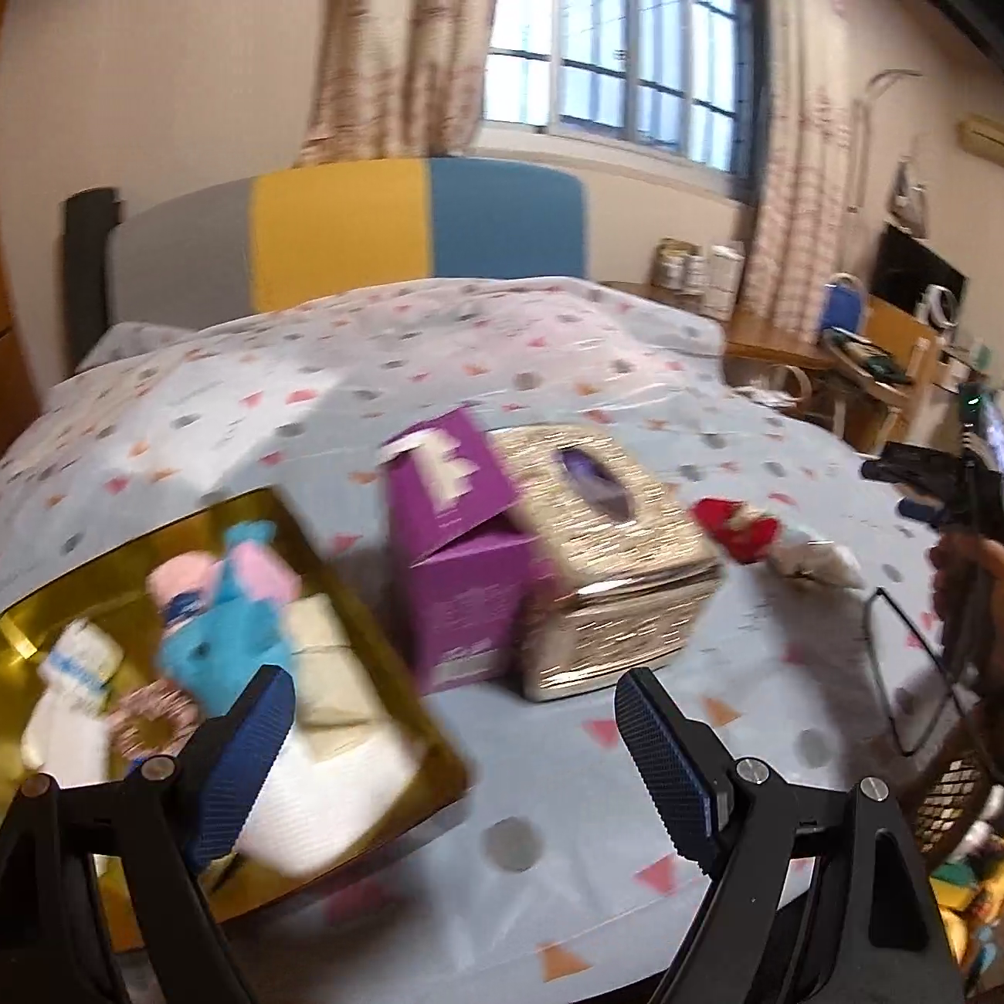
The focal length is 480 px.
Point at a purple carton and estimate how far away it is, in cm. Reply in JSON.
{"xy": [459, 555], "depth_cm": 21.8}
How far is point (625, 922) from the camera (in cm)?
17.8
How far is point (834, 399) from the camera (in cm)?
136.1
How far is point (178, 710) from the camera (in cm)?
22.5
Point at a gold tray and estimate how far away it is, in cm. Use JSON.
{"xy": [103, 591], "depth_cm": 31.4}
